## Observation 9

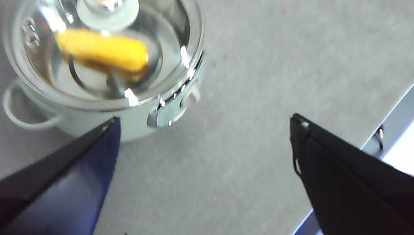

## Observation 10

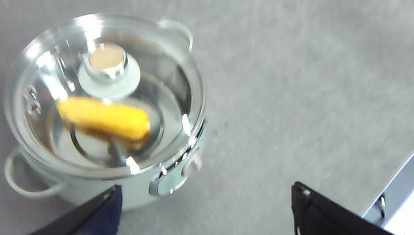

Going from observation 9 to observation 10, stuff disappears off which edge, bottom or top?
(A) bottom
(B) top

A

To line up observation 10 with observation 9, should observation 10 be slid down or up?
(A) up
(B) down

A

